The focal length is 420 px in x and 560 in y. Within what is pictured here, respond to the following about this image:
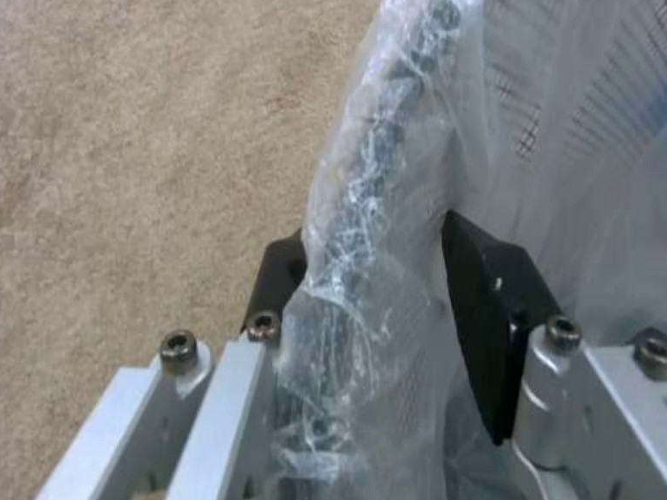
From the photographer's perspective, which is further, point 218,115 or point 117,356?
point 218,115

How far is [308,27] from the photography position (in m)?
0.38

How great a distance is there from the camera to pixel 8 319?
334 millimetres

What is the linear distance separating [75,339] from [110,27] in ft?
0.74

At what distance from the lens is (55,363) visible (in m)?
0.32

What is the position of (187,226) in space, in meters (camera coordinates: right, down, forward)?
(-0.116, -0.014, 0.340)

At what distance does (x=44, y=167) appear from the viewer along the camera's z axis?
367mm

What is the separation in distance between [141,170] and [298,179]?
135 mm

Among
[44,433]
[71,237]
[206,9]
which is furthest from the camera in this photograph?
[206,9]

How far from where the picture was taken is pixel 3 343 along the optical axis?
1.082 feet

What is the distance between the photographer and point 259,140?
0.36 meters

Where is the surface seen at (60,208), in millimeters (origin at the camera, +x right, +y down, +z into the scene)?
(-226, -26, 355)

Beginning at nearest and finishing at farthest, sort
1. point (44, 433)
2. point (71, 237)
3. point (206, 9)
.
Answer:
point (44, 433) → point (71, 237) → point (206, 9)

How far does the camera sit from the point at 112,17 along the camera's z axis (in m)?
0.41

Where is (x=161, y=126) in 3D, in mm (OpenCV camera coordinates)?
(-149, -81, 369)

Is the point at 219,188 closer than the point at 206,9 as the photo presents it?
Yes

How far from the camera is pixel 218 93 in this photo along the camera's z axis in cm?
37.3

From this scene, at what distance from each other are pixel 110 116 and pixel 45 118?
0.06m

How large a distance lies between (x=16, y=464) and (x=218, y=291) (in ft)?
0.55

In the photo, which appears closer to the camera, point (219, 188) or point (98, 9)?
point (219, 188)

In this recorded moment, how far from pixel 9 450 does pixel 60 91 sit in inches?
9.08

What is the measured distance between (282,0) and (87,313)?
0.26 meters

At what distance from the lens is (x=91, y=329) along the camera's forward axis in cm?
32.5
